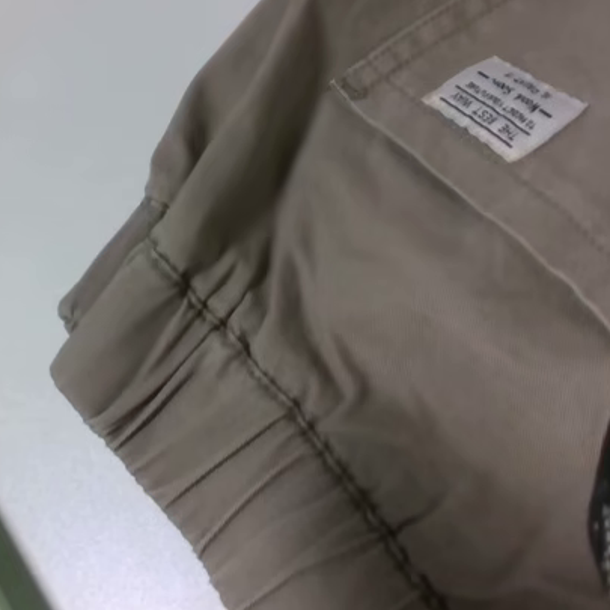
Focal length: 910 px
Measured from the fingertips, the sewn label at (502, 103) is 15 cm away.
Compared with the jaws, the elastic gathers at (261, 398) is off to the right.
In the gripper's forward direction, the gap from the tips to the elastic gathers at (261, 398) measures 9 cm.
